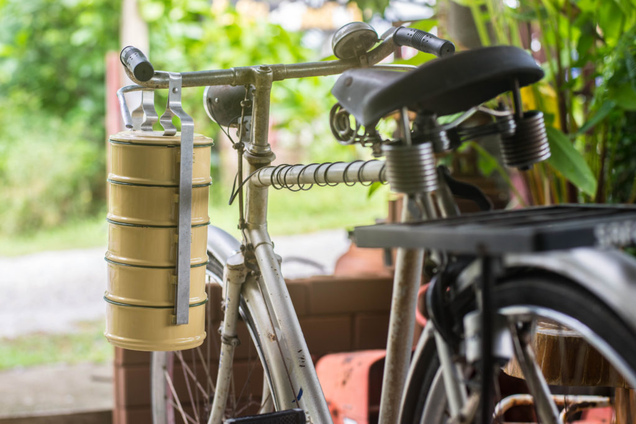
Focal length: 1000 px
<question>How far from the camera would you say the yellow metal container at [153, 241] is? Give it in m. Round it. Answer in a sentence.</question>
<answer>As far as I can tell, the yellow metal container at [153, 241] is 1.3 meters from the camera.</answer>
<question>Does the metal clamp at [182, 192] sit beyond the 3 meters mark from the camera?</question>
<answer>no</answer>
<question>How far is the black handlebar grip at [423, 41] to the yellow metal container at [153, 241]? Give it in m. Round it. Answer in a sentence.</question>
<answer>The direct distance between the black handlebar grip at [423, 41] and the yellow metal container at [153, 241] works out to 0.4 meters.</answer>
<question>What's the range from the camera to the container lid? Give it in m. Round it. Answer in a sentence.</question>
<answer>Relative to the camera, the container lid sits at a depth of 1.3 meters.</answer>
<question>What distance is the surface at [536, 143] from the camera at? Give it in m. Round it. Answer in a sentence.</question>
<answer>In camera coordinates, the surface at [536, 143] has a depth of 1.1 meters.</answer>
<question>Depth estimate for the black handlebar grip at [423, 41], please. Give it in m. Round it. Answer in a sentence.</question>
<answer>From where the picture was taken, the black handlebar grip at [423, 41] is about 1.2 meters away.</answer>
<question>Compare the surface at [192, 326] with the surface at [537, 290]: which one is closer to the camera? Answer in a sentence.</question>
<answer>Of the surface at [537, 290] and the surface at [192, 326], the one nearer the lens is the surface at [537, 290].</answer>
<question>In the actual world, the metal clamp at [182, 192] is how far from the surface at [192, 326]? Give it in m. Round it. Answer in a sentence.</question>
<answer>A straight line from the metal clamp at [182, 192] to the surface at [192, 326] would be 0.2 meters long.</answer>
